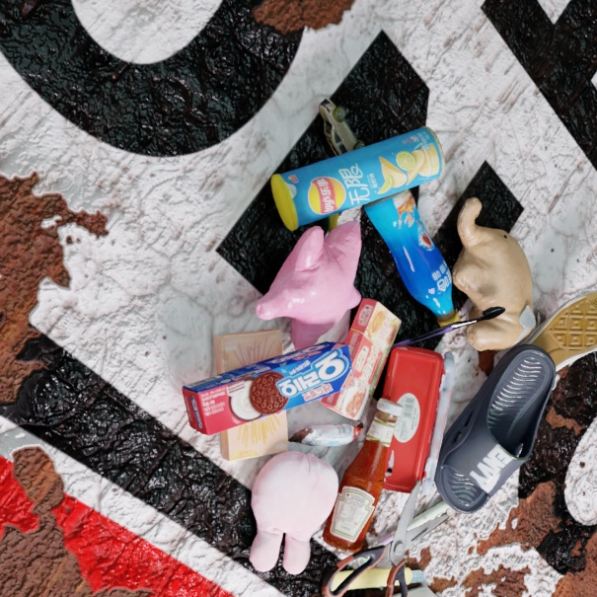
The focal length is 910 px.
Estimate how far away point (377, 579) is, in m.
1.260
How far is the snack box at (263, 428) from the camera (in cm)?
112.7
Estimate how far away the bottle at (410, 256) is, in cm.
123.5
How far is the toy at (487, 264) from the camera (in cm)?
130.3
